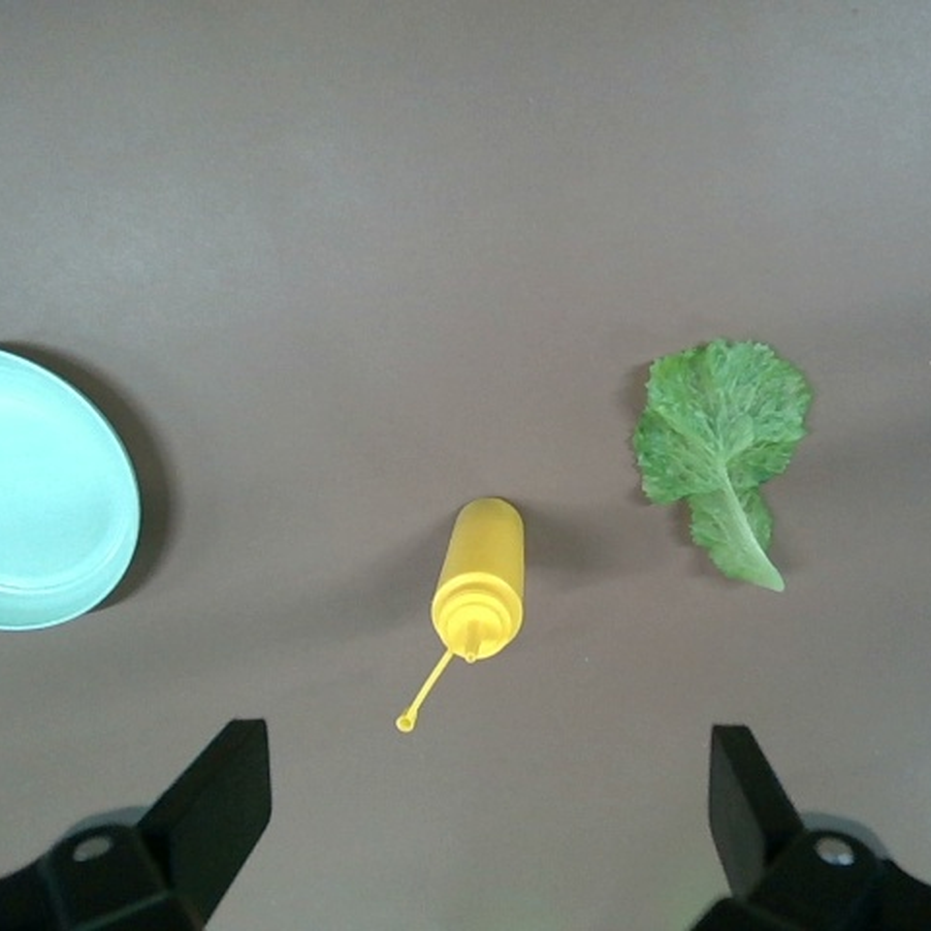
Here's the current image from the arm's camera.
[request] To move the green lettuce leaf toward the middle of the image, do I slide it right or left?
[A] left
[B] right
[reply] A
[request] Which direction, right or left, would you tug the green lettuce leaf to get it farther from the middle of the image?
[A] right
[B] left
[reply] A
